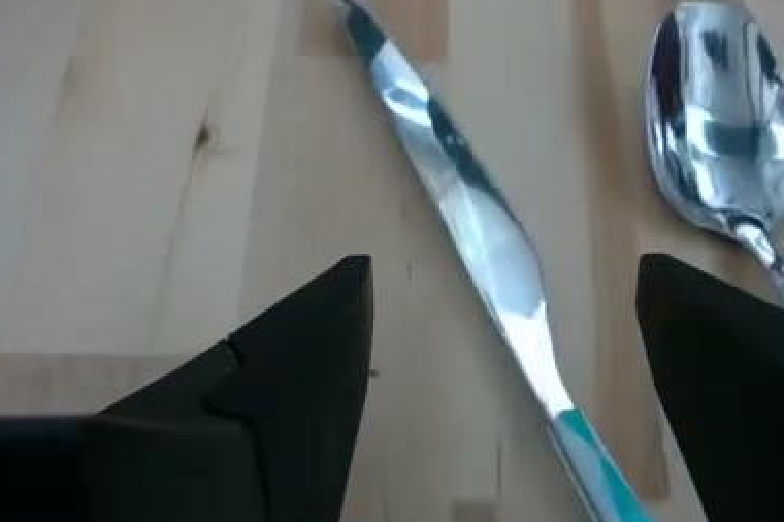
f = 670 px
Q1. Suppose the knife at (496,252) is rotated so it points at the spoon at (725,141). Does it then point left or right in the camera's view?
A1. Right.

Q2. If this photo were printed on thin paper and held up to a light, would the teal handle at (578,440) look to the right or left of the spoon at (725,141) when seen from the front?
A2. Left.

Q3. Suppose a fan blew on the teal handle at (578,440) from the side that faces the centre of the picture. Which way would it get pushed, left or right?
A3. Right.

